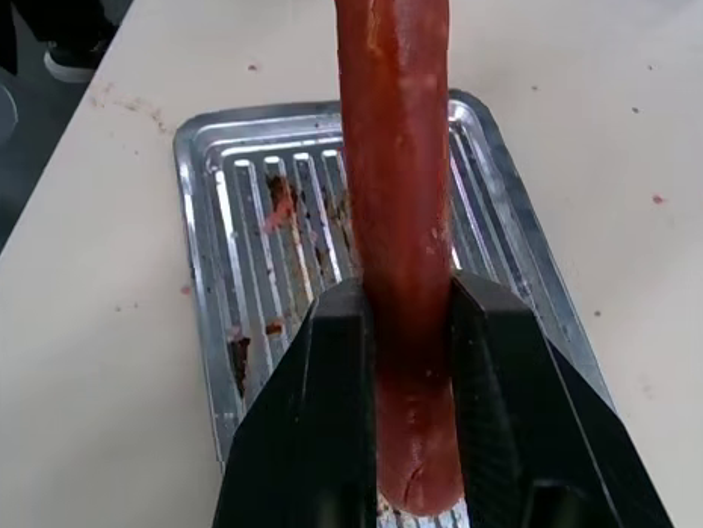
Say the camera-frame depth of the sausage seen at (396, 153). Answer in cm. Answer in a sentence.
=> The distance between the camera and the sausage seen at (396, 153) comes out to 8.5 centimetres.
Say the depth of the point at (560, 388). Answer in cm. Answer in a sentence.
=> The distance between the camera and the point at (560, 388) comes out to 6.7 centimetres.
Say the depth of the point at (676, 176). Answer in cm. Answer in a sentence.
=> The distance between the camera and the point at (676, 176) comes out to 28.8 centimetres.
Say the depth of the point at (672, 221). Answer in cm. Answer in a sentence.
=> The distance between the camera and the point at (672, 221) comes out to 27.3 centimetres.
